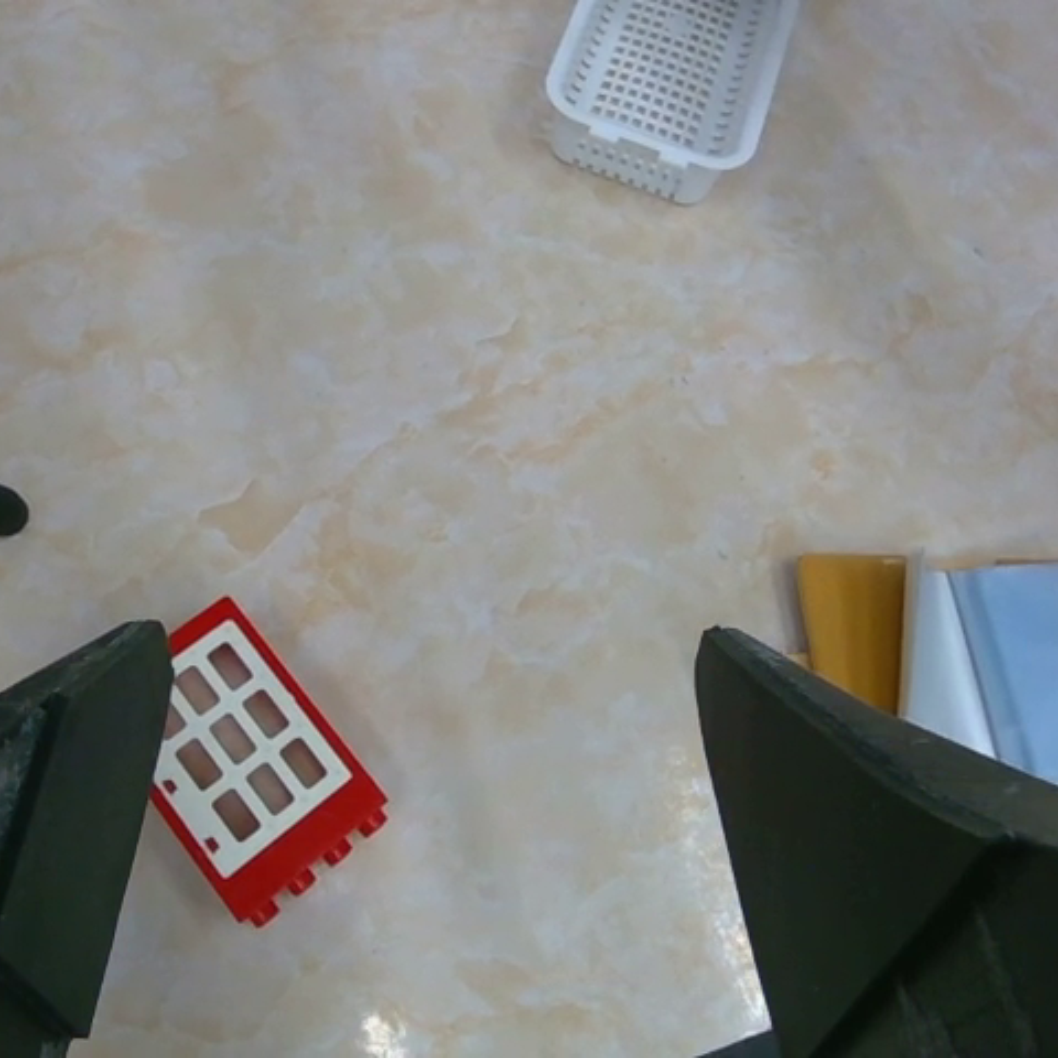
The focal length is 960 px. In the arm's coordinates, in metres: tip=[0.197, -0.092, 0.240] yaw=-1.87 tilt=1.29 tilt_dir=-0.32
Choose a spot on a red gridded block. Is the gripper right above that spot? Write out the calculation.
Red gridded block: pixel (263, 794)
Going straight down, the gripper lands at: (368, 819)
Error right in the image ≈ -0.036 m
Error up in the image ≈ 0.008 m
Image right, in the arm's axes = (cos(yaw), sin(yaw)) = (cos(-1.87), sin(-1.87)) = (-0.295, -0.956)
Image up, in the arm's axes = (-sin(yaw), cos(yaw)) = (0.956, -0.295)
Move = error right × image right + error up × image up = -0.036 × (-0.295, -0.956) + 0.008 × (0.956, -0.295) = (0.018, 0.032) m
Target = tip + move = (0.197, -0.092) + (0.018, 0.032) = (0.215, -0.060) m
Distance to move = √(0.018² + 0.032²) = 0.037 m
Lined up (within 0.02 m)? 0.037 ≥ 0.02, so no
